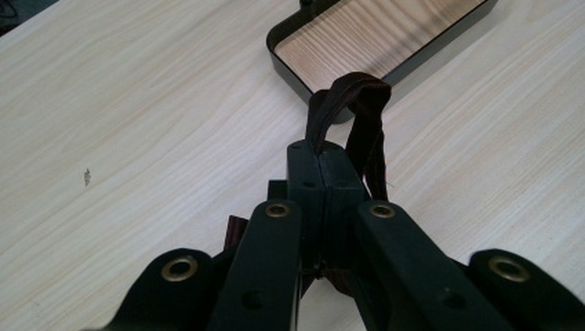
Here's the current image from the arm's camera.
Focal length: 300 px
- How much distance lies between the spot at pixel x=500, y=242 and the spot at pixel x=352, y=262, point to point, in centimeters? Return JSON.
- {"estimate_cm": 18.2}
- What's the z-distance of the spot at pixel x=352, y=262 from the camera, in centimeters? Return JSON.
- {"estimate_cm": 8.4}
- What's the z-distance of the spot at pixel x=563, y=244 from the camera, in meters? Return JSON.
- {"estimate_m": 0.204}
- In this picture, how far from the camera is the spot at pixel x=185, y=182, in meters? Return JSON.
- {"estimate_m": 0.249}
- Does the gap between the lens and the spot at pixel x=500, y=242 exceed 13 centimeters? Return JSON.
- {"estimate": true}
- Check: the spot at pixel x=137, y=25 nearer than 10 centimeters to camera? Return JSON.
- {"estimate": false}
